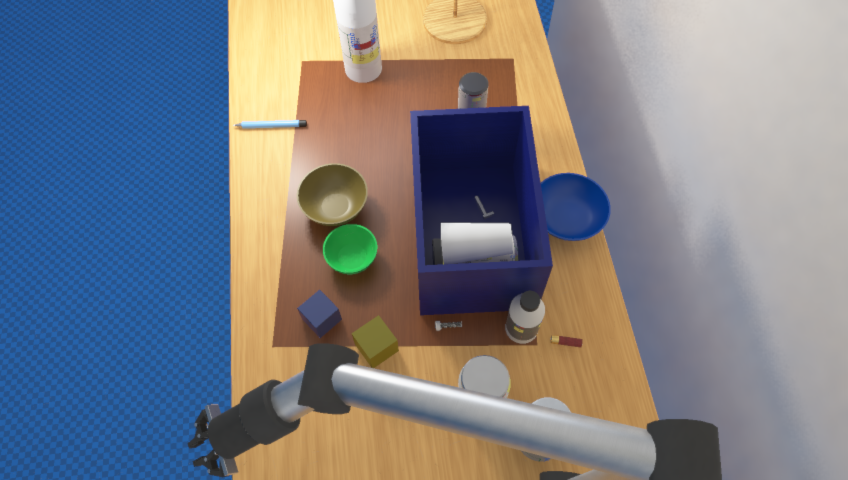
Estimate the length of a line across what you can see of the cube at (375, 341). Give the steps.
Real span ≈ 6.5 cm
Endpoints: (364, 325), (387, 358)
Apparent span = √((387 − 364)² + (358 − 325)²) = 40 px
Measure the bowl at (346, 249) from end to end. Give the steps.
Real span ≈ 9.2 cm
Endpoints: (323, 249), (376, 249)
Apparent span = 376 − 323 = 53 px
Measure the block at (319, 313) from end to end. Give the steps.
Real span ≈ 5.9 cm
Endpoints: (308, 300), (331, 327)
Apparent span = √((331 − 308)² + (327 − 300)²) = 35 px
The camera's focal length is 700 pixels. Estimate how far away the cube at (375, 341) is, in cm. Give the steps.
Distance from the camera = focal length × real span ÷ apparent span = 700 × 6.5 ÷ 40 = 113.8 cm
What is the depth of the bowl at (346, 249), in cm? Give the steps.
Distance from the camera = focal length × real span ÷ apparent span = 700 × 9.2 ÷ 53 = 121.5 cm
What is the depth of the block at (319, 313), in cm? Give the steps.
Distance from the camera = focal length × real span ÷ apparent span = 700 × 5.9 ÷ 35 = 118.0 cm
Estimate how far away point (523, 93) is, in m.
1.398
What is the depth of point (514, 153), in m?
1.272
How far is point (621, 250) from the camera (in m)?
1.780
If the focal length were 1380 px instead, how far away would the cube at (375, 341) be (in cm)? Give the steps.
Distance from the camera = focal length × real span ÷ apparent span = 1380 × 6.5 ÷ 40 = 224.2 cm
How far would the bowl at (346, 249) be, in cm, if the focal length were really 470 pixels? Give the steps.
Distance from the camera = focal length × real span ÷ apparent span = 470 × 9.2 ÷ 53 = 81.6 cm
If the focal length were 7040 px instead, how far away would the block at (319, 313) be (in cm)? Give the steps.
Distance from the camera = focal length × real span ÷ apparent span = 7040 × 5.9 ÷ 35 = 1186.7 cm
